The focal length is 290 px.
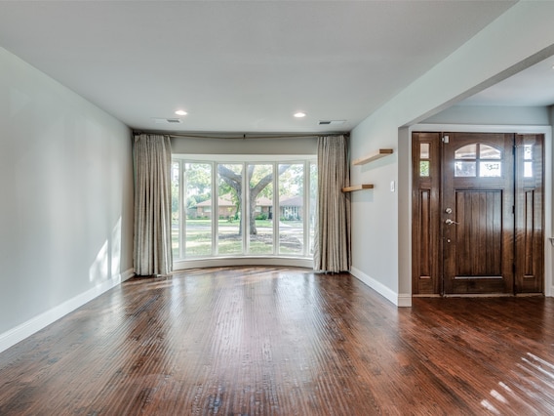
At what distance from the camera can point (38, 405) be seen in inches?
67.8

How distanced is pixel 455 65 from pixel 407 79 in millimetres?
586

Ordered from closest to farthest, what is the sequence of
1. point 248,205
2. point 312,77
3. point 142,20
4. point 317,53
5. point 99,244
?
1. point 142,20
2. point 317,53
3. point 312,77
4. point 99,244
5. point 248,205

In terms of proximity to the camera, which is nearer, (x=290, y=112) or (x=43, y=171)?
(x=43, y=171)

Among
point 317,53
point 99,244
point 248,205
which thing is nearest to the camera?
point 317,53

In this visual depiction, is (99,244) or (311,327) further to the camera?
(99,244)

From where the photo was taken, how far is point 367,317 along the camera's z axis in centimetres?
321

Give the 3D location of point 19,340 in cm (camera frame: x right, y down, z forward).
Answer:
(-228, 117, 250)

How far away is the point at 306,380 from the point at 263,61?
2593 millimetres

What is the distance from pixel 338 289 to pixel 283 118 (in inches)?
104

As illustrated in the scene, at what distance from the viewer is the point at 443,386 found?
2002 mm

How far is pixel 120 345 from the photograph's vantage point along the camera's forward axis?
2496 millimetres

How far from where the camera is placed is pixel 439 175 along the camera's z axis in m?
3.96

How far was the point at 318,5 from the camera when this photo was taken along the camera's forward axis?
1.92 meters

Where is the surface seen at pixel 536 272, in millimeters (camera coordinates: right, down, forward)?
(3470, 869, 4069)

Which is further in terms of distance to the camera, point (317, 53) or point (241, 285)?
point (241, 285)

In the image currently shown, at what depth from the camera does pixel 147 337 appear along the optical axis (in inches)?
104

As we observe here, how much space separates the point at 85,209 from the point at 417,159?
4.30 metres

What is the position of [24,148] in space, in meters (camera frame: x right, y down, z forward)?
(-2.32, -0.54, 2.59)

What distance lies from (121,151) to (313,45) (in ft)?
11.6

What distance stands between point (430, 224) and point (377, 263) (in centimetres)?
86

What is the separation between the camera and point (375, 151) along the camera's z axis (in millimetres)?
3820

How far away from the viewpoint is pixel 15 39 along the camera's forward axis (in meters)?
2.24
